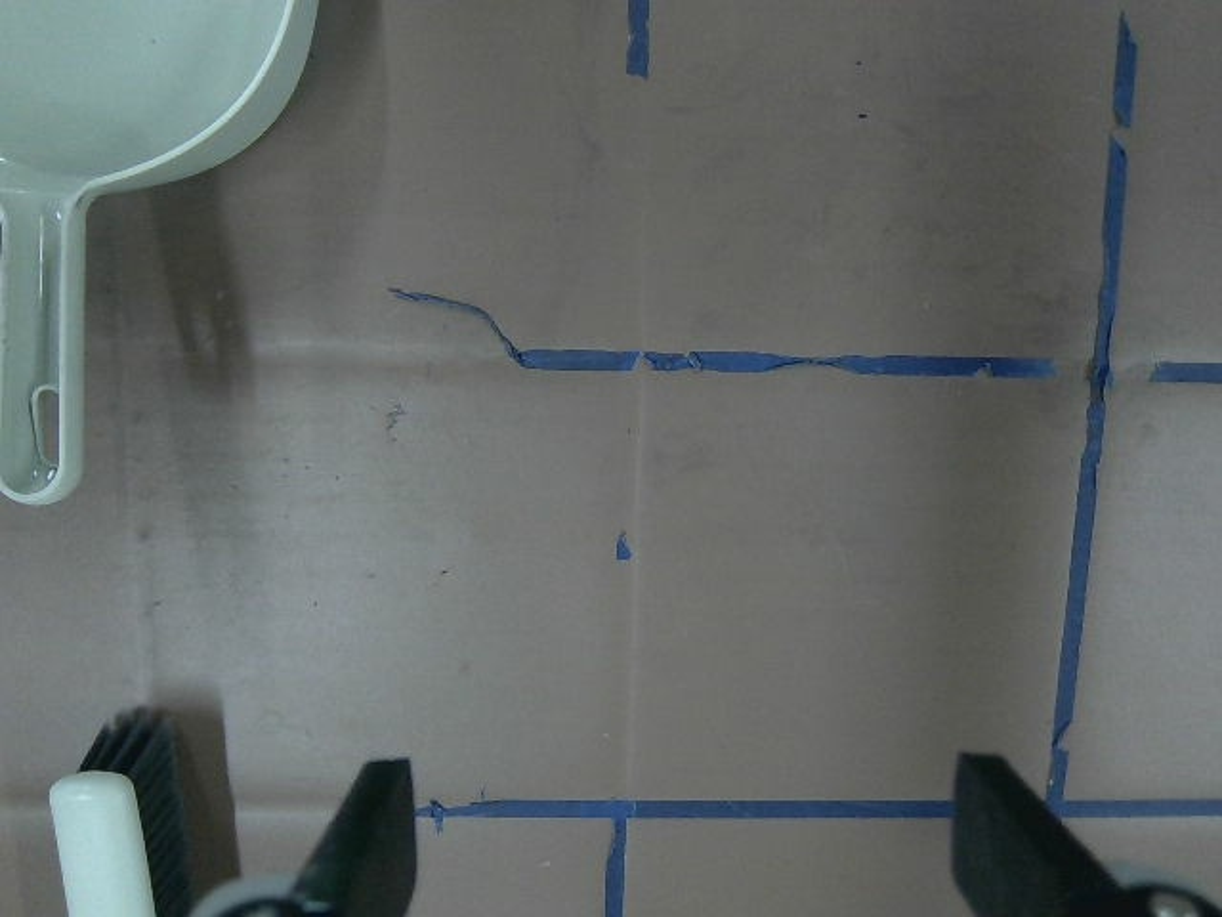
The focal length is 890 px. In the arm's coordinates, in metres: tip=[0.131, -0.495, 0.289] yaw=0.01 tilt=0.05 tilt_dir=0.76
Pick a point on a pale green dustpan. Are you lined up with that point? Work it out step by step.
Pale green dustpan: at (125, 94)
Going straight down, the gripper lands at: (620, 525)
Gap right in the image ≈ -0.229 m
Gap up in the image ≈ 0.214 m
Image right, in the arm's axes = (cos(yaw), sin(yaw)) = (cos(0.01), sin(0.01)) = (1.000, 0.010)
Image up, in the arm's axes = (-sin(yaw), cos(yaw)) = (-0.010, 1.000)
Move = gap right · image right + gap up · image up = -0.229 · (1.000, 0.010) + 0.214 · (-0.010, 1.000) = (-0.231, 0.212) m
New position = tip + move = (0.131, -0.495) + (-0.231, 0.212) = (-0.100, -0.283) m
Length of the move = √((-0.231)² + 0.212²) = 0.314 m
Lined up (within 0.02 m)? 0.314 ≥ 0.02, so no
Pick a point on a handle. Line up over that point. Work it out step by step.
Handle: at (41, 224)
Going straight down, the gripper lands at: (620, 525)
Gap right in the image ≈ -0.239 m
Gap up in the image ≈ 0.144 m
Image right, in the arm's axes = (cos(yaw), sin(yaw)) = (cos(0.01), sin(0.01)) = (1.000, 0.010)
Image up, in the arm's axes = (-sin(yaw), cos(yaw)) = (-0.010, 1.000)
Move = gap right · image right + gap up · image up = -0.239 · (1.000, 0.010) + 0.144 · (-0.010, 1.000) = (-0.240, 0.142) m
New position = tip + move = (0.131, -0.495) + (-0.240, 0.142) = (-0.109, -0.353) m
Length of the move = √((-0.240)² + 0.142²) = 0.279 m
Lined up before the move (within 0.02 m)? 0.279 ≥ 0.02, so no
